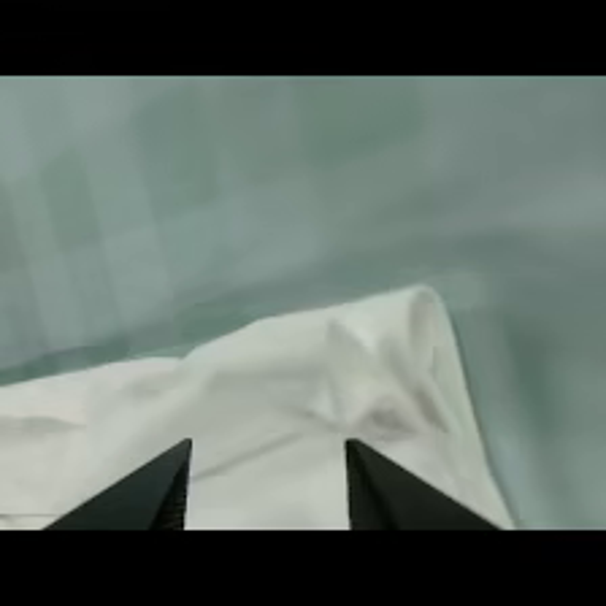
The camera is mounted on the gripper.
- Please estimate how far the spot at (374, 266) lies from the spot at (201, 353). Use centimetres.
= 9.0
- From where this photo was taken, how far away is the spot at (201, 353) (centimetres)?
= 24.5
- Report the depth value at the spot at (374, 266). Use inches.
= 7.1
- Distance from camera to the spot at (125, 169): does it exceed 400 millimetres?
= no
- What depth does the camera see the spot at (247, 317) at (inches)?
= 8.8
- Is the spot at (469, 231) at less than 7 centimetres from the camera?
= no
